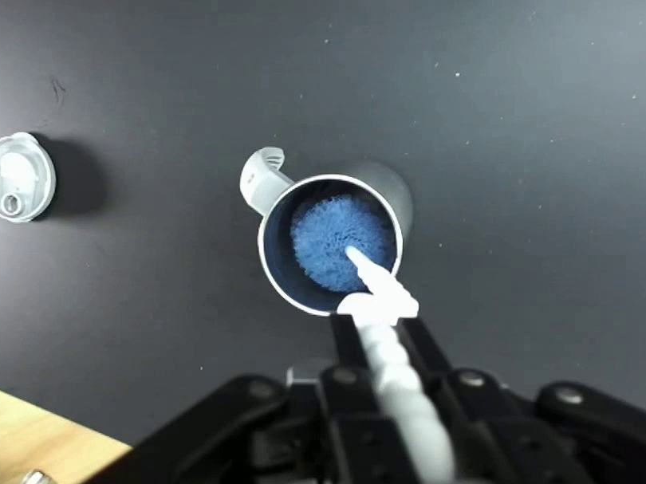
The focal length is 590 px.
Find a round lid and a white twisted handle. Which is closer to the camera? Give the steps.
Round lid: pixel (15, 179), depth ≈ 62.7 cm
White twisted handle: pixel (400, 383), depth ≈ 13.5 cm
Comparison: 13.5 < 62.7
Closer to the camera: white twisted handle
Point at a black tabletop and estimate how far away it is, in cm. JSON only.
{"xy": [132, 262], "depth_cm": 63.3}
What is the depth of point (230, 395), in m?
0.119
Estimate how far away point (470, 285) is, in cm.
55.9
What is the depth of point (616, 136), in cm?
50.3
